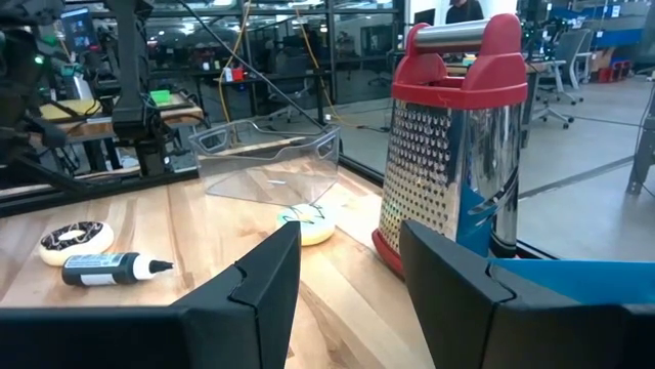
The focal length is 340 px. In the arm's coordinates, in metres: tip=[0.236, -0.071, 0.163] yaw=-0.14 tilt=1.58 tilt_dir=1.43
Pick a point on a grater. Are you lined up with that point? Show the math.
Grater: pixel (449, 144)
Where the gripper would land, going straight down: below the picture
Error right in the picture ~ 0.091 m
Error up in the picture ~ 0.178 m
Picture right, in the arm's axes = (cos(yaw), sin(yaw)) = (cos(-0.14), sin(-0.14)) = (0.990, -0.140)
Picture up, in the arm's axes = (-sin(yaw), cos(yaw)) = (0.140, 0.990)
Move = error right * picture right + error up * picture up = 0.091 * (0.990, -0.140) + 0.178 * (0.140, 0.990) = (0.115, 0.163) m
New position = tip + move = (0.236, -0.071) + (0.115, 0.163) = (0.351, 0.092) m
Length of the move = sqrt(0.115**2 + 0.163**2) = 0.199 m
Lined up (within 0.02 m)? 0.199 >= 0.02, so no
